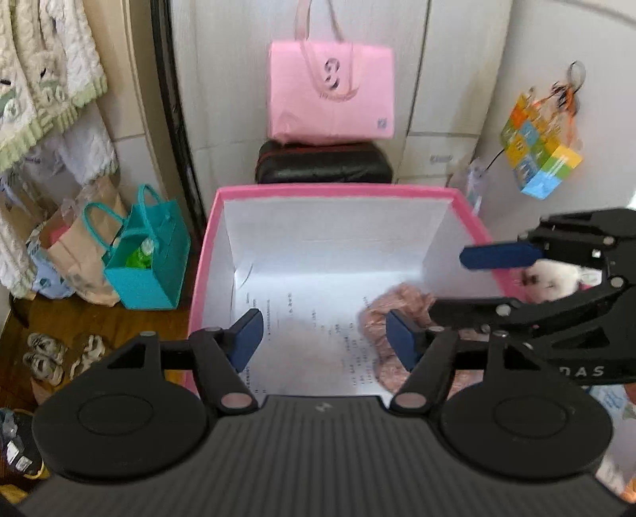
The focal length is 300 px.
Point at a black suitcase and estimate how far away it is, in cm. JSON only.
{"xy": [361, 162], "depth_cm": 73.0}
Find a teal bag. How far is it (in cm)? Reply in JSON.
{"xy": [155, 288], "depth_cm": 68.9}
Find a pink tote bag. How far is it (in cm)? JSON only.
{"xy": [330, 90], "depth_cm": 65.3}
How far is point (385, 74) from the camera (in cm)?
65.3
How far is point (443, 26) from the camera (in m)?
0.655
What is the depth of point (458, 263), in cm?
24.0
